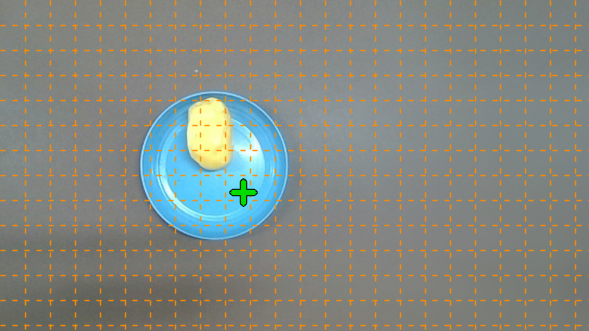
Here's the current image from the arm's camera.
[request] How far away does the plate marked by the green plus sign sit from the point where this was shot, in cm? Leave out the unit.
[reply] 58
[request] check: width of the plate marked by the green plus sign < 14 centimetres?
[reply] No
